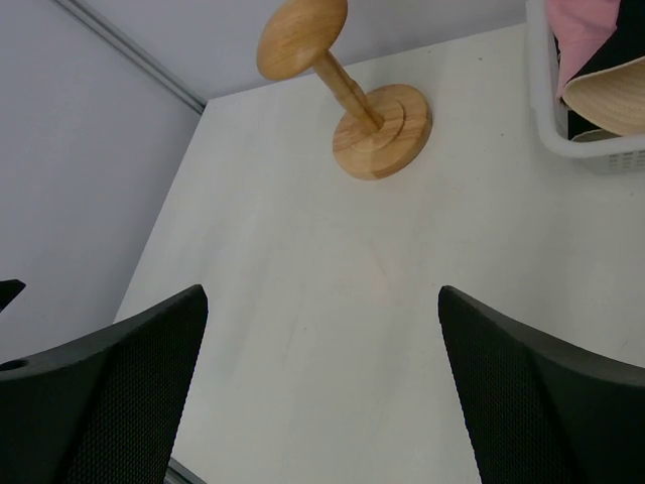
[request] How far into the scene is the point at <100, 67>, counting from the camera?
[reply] 82.8 centimetres.
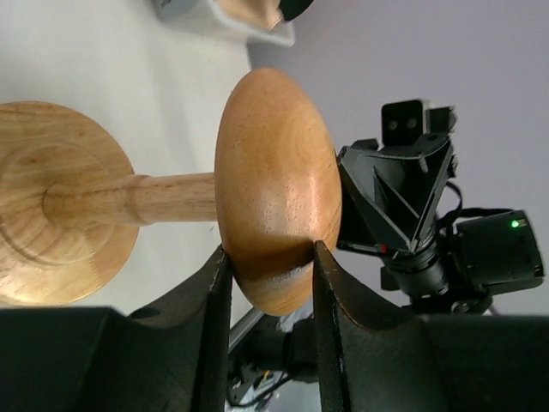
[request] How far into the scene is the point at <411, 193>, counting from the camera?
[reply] 21.7 centimetres.
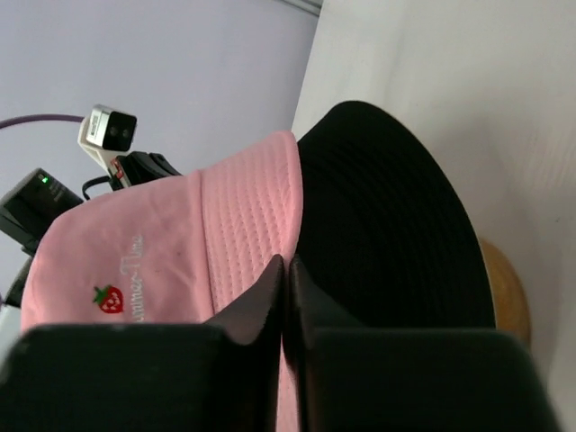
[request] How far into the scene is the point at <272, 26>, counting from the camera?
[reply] 81.7 centimetres.
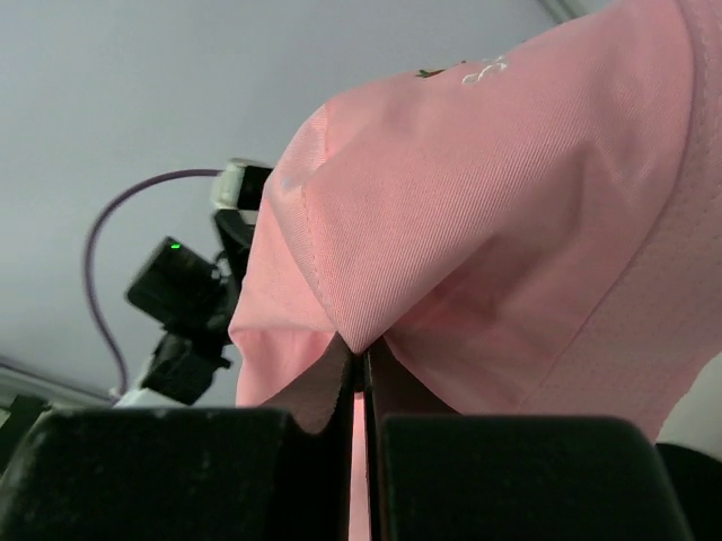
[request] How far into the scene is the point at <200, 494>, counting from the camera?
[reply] 3.1 centimetres.
